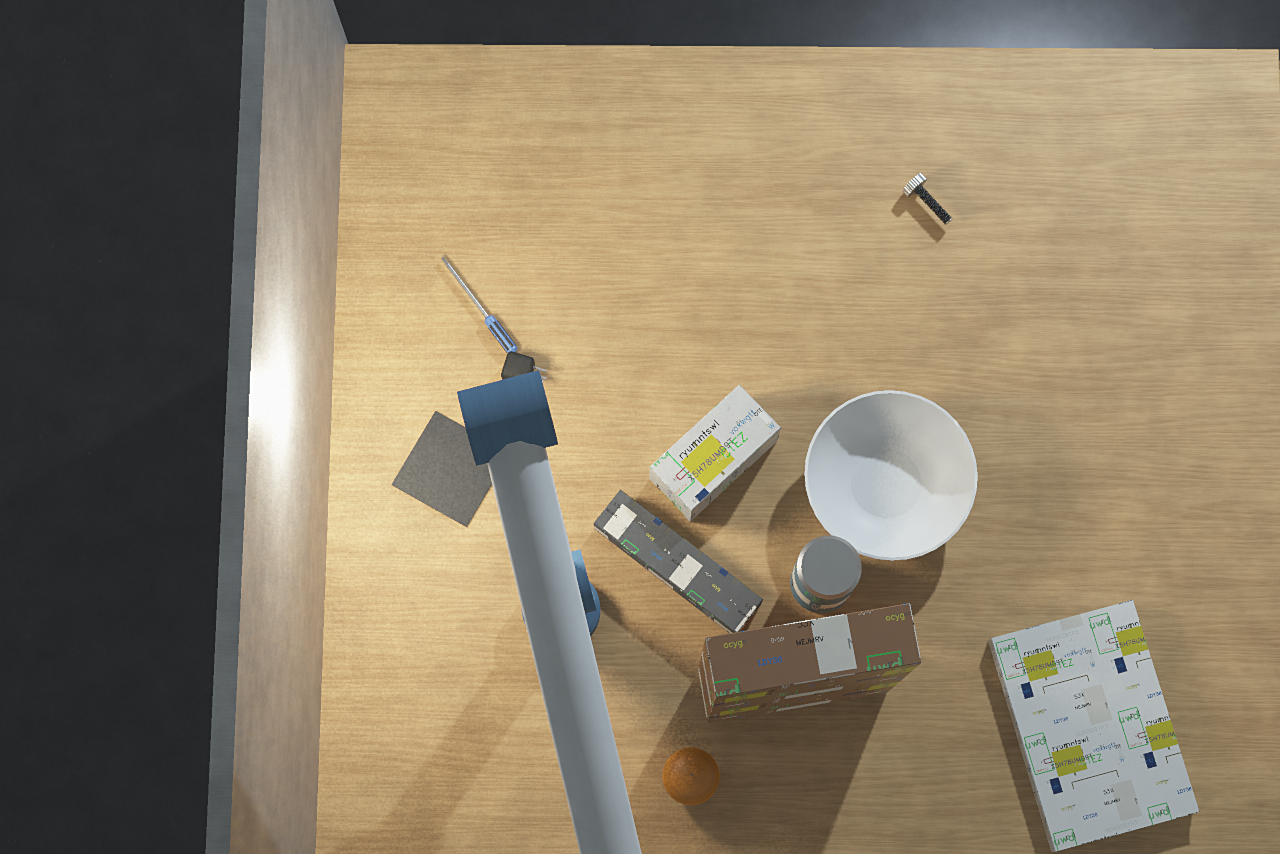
Question: How far does the bolt lie from the point of view of this shot?
Answer: About 250cm.

Question: The box at <714, 453> width?
Answer: Just about 7cm.

Question: What is the real-world size of the box at <714, 453> at its longest?
Answer: 14cm.

